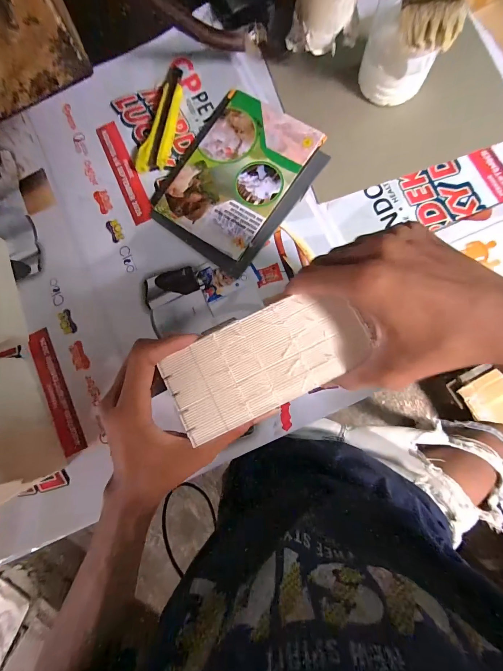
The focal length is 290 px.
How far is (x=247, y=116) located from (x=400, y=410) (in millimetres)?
1042

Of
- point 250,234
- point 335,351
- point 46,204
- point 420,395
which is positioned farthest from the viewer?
point 420,395

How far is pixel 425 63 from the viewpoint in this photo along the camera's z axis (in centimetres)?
35.4

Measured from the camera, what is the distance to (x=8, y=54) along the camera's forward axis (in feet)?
0.679

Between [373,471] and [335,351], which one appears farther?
[373,471]

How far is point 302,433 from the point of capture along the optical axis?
52.5 centimetres

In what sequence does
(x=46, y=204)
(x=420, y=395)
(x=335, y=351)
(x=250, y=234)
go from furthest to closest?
(x=420, y=395) → (x=46, y=204) → (x=250, y=234) → (x=335, y=351)

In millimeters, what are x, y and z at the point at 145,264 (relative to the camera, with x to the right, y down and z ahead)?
(-147, -98, 403)

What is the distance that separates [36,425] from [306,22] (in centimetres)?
59.6

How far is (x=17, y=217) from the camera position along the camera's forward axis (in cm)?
42.9

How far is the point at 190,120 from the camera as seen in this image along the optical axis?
0.431 metres

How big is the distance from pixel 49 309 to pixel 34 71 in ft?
0.894

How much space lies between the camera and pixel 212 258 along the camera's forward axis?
1.295ft

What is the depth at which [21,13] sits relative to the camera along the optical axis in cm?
19.1

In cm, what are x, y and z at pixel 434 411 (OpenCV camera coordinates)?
(67.7, 28.0, 108.0)

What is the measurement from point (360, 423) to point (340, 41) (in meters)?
1.048

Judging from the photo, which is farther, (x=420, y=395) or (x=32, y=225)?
(x=420, y=395)

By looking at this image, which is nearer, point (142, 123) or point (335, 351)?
point (335, 351)

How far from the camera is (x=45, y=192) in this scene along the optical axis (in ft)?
1.420

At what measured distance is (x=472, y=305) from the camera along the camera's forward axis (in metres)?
0.160

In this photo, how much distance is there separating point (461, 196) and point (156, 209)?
411 mm

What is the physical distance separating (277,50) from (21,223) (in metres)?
0.439

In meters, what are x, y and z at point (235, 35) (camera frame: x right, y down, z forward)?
(-0.022, -0.394, 0.384)
